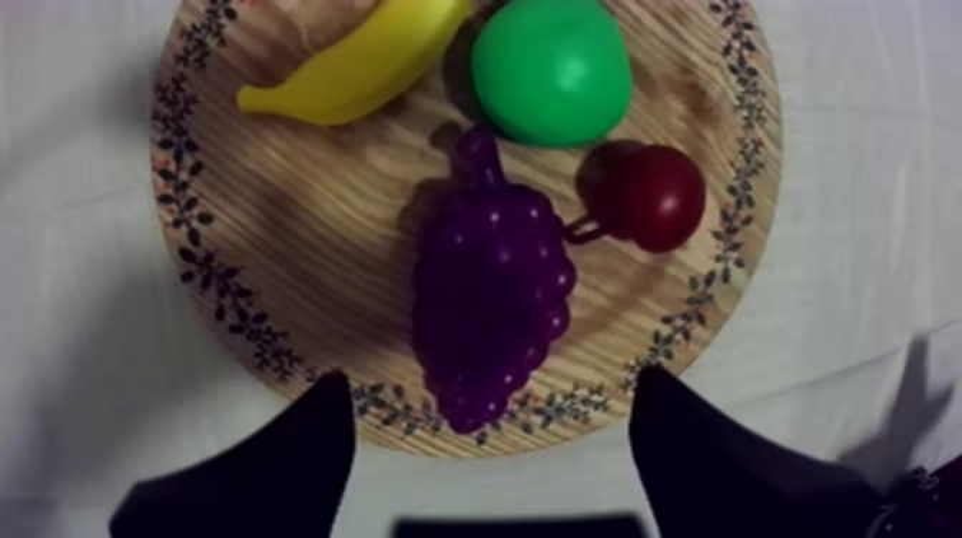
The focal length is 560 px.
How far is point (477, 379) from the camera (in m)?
0.237
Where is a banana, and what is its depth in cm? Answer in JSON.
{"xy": [360, 66], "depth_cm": 21.1}
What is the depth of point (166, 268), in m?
0.244
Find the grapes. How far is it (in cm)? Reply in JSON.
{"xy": [491, 294], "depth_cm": 22.1}
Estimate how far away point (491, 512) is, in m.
0.303
